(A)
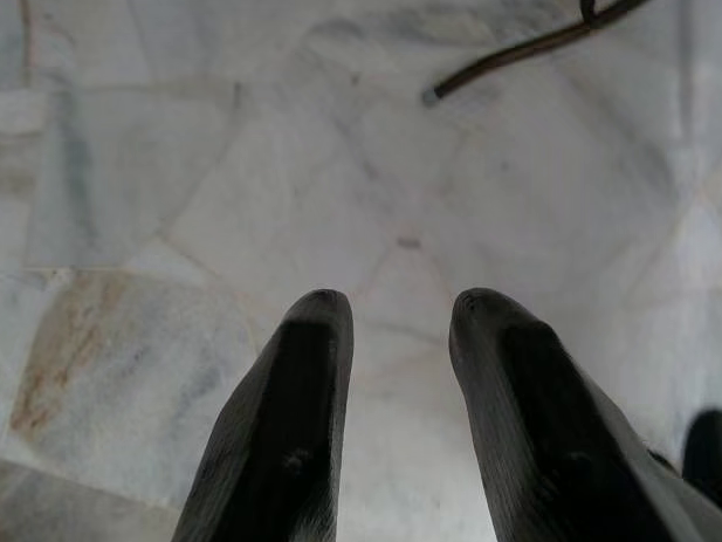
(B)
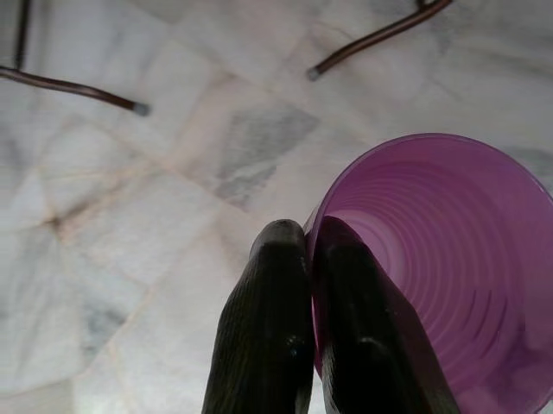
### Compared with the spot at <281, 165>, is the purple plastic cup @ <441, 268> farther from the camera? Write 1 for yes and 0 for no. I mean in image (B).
0

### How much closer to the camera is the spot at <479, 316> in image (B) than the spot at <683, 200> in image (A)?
55 cm.

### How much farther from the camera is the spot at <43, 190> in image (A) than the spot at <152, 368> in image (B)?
17 cm.

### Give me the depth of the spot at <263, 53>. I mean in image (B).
83 cm.

